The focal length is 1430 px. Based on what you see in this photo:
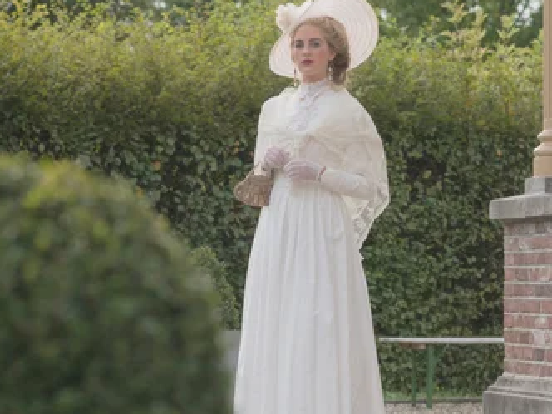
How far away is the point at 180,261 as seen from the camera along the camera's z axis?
8.74 ft

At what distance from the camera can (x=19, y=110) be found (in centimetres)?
971

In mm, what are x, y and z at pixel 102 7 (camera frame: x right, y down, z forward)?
(-1281, -1472, 10612)

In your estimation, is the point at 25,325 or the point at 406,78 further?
the point at 406,78

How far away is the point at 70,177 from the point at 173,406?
48 centimetres

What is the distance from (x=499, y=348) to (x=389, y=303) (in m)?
1.25

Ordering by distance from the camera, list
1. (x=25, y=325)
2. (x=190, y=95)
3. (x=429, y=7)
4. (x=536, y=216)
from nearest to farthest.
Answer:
(x=25, y=325)
(x=536, y=216)
(x=190, y=95)
(x=429, y=7)

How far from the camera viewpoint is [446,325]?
12.1 metres

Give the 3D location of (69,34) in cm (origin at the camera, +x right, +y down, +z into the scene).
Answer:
(-150, -126, 1045)

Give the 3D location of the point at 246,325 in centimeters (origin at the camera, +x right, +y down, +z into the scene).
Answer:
(-14, 58, 698)

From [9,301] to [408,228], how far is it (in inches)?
374

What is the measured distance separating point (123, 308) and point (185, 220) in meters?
8.10

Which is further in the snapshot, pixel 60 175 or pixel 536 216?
pixel 536 216

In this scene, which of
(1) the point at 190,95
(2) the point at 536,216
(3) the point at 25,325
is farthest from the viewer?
(1) the point at 190,95

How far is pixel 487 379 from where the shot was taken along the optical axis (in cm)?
1234

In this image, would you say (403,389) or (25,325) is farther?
(403,389)

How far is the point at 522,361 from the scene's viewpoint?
6661mm

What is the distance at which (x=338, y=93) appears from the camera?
715 cm

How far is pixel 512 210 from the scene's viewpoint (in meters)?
6.68

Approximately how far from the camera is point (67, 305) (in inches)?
96.1

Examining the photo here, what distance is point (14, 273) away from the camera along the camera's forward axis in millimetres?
2440

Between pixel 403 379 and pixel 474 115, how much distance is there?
2.31 meters

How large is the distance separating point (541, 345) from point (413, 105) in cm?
546
